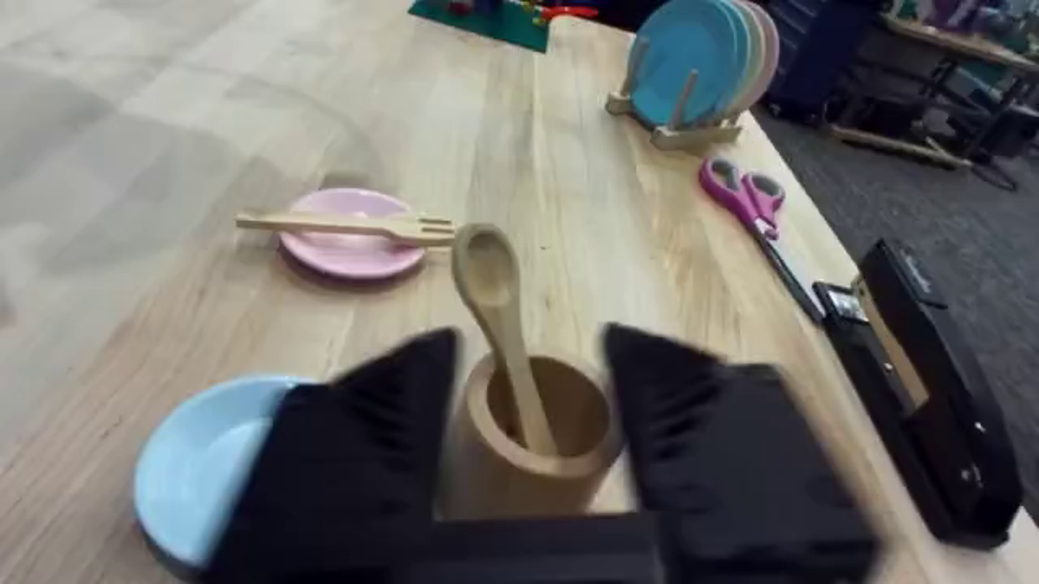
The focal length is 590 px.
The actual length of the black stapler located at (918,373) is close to 16 cm.
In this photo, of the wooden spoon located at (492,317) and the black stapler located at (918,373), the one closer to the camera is the wooden spoon.
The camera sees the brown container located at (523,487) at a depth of 19 cm.
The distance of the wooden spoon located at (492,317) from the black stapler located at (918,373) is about 25 cm.
